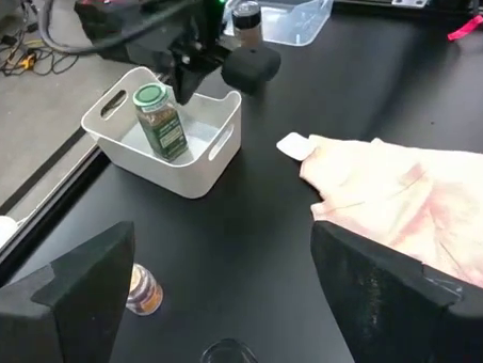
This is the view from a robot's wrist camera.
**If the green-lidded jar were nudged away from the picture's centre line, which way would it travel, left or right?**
left

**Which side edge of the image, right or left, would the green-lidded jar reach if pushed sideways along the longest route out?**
right

